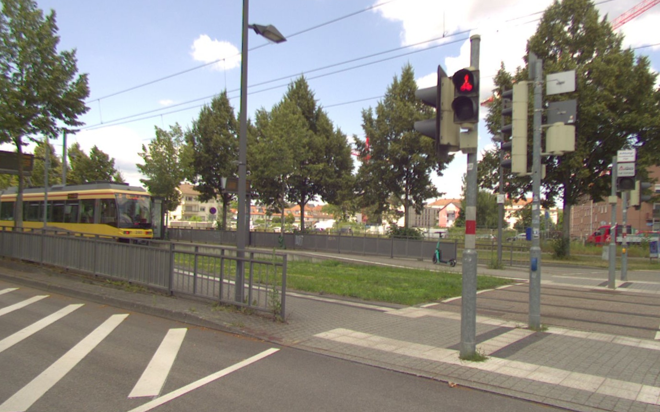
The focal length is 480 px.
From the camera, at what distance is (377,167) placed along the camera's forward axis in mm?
32615

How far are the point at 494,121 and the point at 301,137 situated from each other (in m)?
12.1

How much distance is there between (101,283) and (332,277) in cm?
610

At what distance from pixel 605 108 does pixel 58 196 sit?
96.6 feet

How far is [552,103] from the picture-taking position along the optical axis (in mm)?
7370

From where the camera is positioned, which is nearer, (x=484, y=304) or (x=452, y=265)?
(x=484, y=304)

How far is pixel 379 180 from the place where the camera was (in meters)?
36.3

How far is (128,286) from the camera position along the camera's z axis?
9.26 metres

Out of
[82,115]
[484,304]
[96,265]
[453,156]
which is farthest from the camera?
[453,156]

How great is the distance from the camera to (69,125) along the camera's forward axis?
587 inches

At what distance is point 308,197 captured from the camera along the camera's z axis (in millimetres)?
39808

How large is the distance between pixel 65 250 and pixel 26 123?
16.4 feet

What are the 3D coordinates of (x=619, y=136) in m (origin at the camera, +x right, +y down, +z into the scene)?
(14.68, -3.40, 24.31)

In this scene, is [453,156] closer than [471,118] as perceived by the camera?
No

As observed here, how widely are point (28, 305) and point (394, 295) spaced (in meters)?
6.72

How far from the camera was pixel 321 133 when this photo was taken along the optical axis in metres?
37.0

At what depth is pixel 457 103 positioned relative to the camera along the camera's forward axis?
5120 millimetres

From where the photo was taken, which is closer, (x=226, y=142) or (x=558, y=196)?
(x=558, y=196)

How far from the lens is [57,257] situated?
11.5 m

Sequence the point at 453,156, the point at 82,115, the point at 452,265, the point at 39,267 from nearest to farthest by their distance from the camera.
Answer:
the point at 39,267 → the point at 82,115 → the point at 452,265 → the point at 453,156

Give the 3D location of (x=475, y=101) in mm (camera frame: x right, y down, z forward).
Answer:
(1554, -1087, 5142)

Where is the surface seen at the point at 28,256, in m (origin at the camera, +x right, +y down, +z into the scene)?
(-7.92, 1.31, 12.53)

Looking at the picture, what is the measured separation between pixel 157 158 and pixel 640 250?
32006 mm
